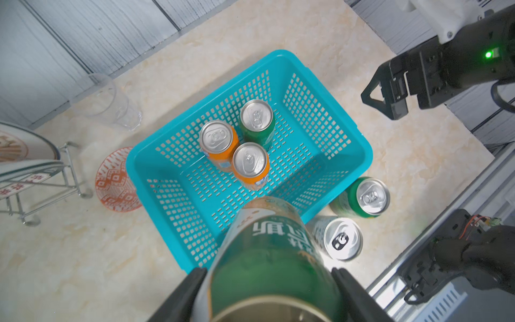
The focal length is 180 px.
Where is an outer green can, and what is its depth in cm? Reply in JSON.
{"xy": [363, 201], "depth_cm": 28.2}
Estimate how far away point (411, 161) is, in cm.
41.3
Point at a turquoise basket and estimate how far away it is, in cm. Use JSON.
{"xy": [192, 198], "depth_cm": 38.1}
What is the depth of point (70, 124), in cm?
41.1
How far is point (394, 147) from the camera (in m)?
0.42
